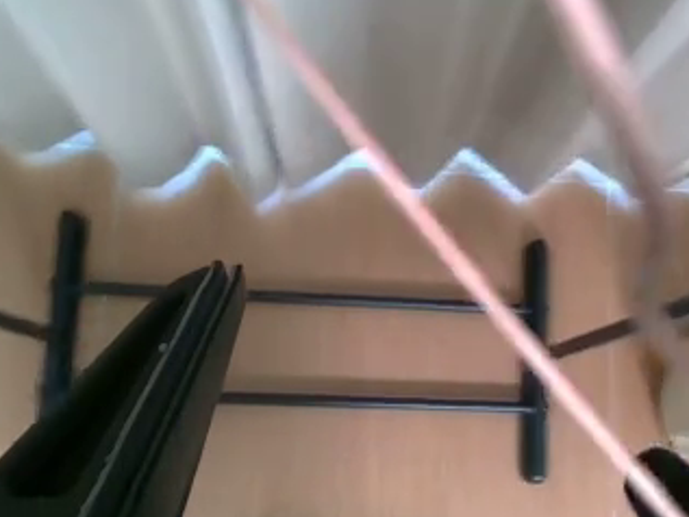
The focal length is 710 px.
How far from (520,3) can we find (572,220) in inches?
23.39

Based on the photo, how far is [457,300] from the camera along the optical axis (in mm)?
1195

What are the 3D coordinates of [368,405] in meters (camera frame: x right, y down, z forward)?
(0.040, 0.237, 1.137)

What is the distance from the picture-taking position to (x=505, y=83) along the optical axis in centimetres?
89.7

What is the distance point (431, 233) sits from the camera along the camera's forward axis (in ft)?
3.96

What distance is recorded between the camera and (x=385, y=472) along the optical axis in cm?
111.4

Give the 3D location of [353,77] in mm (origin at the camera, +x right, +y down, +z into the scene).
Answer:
(14, -216, 875)

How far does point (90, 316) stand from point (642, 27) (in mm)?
922

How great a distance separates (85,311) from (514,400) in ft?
2.32

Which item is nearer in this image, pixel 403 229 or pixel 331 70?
pixel 331 70

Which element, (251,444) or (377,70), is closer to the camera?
(377,70)

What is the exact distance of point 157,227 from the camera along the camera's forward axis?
124.0 centimetres

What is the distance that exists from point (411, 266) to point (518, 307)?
0.20 meters

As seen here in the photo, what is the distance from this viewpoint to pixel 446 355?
1.17 m

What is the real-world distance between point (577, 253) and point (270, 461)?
0.63m

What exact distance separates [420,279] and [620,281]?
1.169 ft

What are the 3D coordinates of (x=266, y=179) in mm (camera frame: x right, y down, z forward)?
(-120, -124, 1174)

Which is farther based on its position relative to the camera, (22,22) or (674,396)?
(674,396)

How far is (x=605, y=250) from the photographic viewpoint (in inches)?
47.88

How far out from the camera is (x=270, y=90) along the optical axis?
2.921ft

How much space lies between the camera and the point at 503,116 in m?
1.00
